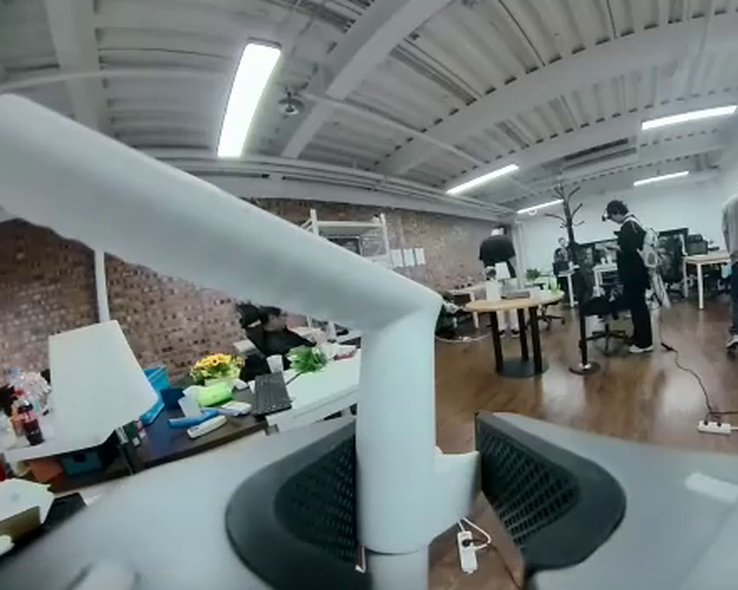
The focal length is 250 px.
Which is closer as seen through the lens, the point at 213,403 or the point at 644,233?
the point at 213,403

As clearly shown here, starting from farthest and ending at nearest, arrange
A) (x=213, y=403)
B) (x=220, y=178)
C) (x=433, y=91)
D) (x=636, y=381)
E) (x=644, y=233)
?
(x=220, y=178)
(x=433, y=91)
(x=644, y=233)
(x=636, y=381)
(x=213, y=403)

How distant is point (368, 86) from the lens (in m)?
2.117

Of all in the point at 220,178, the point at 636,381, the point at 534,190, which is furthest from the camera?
the point at 534,190

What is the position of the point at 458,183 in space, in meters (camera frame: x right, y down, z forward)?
(1.722, -2.250, 4.577)

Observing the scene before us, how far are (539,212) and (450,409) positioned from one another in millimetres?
4893

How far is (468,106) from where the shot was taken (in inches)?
94.23

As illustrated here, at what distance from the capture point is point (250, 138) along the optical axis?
2.633m

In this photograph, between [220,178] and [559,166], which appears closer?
[220,178]

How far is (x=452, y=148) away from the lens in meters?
2.847

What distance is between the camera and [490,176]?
125.87 inches

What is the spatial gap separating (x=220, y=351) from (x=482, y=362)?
2.954 m

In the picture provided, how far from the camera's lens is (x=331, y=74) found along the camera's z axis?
1.635m

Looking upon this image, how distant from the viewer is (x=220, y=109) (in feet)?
6.778

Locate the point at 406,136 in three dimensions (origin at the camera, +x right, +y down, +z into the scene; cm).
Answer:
(44.4, -217.5, 311.4)

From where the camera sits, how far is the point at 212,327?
2620mm

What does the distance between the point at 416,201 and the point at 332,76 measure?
3175 millimetres

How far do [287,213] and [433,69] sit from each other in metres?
2.359

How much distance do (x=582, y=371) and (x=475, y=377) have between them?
3.503ft

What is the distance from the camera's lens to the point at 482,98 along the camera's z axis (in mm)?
2231

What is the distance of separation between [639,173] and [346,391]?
669.5 cm

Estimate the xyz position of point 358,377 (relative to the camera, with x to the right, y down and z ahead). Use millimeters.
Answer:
(-50, 337, 1017)

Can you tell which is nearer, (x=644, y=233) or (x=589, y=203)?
(x=644, y=233)
